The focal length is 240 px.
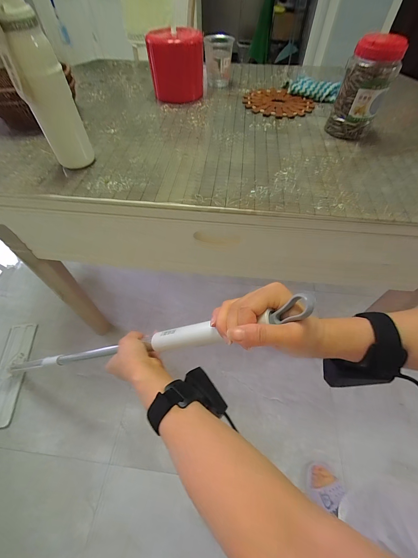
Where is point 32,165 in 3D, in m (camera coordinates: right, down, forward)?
(-0.379, -0.243, 0.523)

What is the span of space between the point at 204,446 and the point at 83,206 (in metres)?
0.446

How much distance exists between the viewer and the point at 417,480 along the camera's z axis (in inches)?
32.42

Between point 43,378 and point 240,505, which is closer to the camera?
point 240,505

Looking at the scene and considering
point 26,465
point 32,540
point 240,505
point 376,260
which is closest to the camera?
point 240,505

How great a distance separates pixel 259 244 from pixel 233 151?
22.5cm

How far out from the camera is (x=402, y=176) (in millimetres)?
498

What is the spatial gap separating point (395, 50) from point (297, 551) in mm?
767

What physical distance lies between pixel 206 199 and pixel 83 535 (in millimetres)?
1052

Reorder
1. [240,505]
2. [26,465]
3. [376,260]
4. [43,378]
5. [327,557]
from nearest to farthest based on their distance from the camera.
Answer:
[327,557], [240,505], [376,260], [26,465], [43,378]

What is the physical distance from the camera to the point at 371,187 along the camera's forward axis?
0.472 meters

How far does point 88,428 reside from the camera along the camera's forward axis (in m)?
0.921

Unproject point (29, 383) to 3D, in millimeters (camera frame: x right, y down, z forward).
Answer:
(-746, 434, 1008)

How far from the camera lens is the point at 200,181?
478mm

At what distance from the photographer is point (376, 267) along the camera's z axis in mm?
529

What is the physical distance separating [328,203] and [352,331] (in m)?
0.285

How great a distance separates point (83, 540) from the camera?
74.1 centimetres

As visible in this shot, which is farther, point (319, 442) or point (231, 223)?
point (319, 442)

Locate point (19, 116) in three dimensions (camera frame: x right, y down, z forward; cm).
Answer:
(-45.2, -38.5, 57.9)

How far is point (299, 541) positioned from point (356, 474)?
950 millimetres

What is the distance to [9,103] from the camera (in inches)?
21.82

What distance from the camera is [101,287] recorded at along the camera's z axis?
1.346 metres
